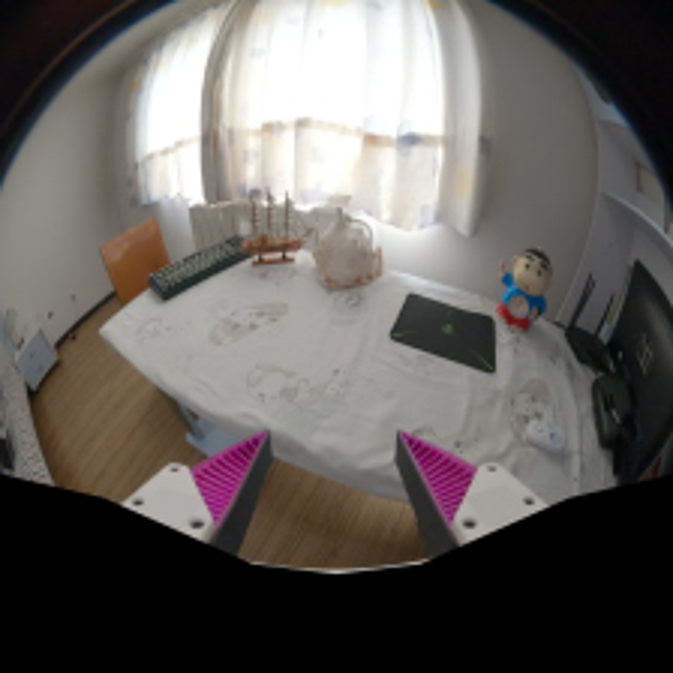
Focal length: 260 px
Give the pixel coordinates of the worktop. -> column 316, row 377
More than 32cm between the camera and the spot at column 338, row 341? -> Yes
